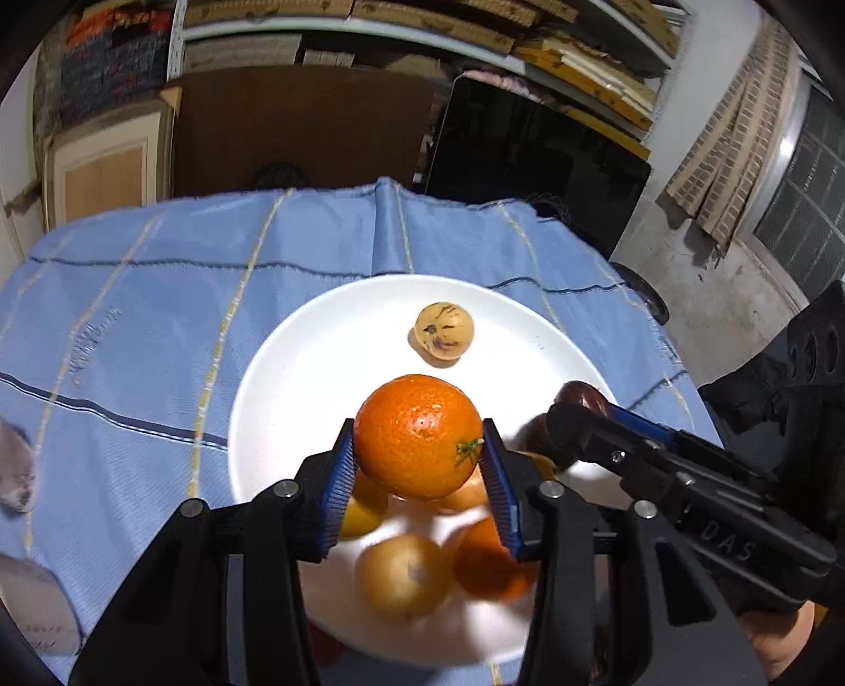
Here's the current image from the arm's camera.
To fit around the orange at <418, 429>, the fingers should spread 42 millimetres.
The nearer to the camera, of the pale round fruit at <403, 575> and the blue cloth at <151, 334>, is the pale round fruit.
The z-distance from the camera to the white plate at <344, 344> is 211 millimetres.
